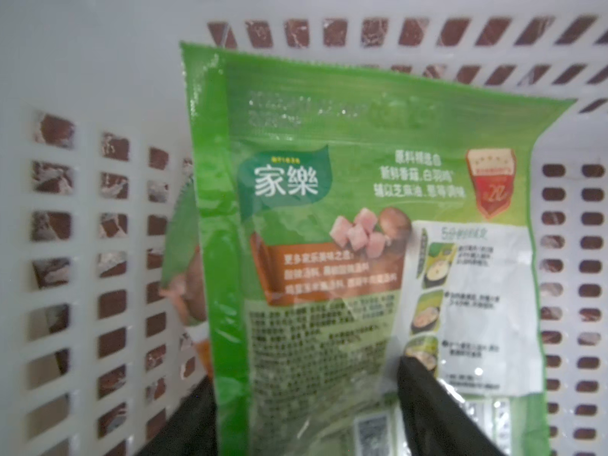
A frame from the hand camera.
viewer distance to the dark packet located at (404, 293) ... Not in view.
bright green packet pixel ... (353, 217)
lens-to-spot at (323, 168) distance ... 2.9 in.
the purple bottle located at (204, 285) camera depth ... Purple bottle not visible.
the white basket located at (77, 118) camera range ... 2.5 in.
